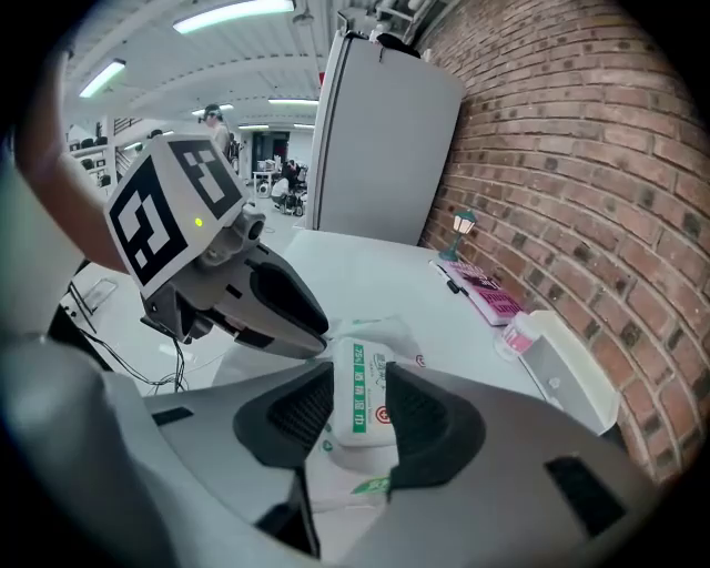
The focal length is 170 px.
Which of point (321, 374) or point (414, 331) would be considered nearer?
point (321, 374)

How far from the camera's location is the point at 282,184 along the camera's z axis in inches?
117.42

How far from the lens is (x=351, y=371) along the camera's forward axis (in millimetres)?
141

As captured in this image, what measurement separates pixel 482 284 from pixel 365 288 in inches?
12.53

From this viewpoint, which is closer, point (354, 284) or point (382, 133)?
point (354, 284)

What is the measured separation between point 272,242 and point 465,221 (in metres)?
2.198

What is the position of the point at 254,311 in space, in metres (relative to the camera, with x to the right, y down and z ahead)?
(-0.074, 0.021, 0.107)

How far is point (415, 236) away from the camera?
78.4 cm

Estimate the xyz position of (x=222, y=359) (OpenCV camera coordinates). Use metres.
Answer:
(-0.163, 0.094, 0.158)

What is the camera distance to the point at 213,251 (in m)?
0.088

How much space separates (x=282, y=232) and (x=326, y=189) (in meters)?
2.048

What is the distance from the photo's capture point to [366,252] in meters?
0.470

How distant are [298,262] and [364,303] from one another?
0.180 metres

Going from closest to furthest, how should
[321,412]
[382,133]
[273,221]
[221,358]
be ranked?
1. [321,412]
2. [221,358]
3. [382,133]
4. [273,221]

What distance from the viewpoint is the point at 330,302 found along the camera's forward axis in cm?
27.7

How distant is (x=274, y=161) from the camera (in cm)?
366.5

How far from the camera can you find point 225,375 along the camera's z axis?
14.5cm

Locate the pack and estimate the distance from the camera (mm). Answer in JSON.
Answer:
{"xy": [357, 388], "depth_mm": 129}
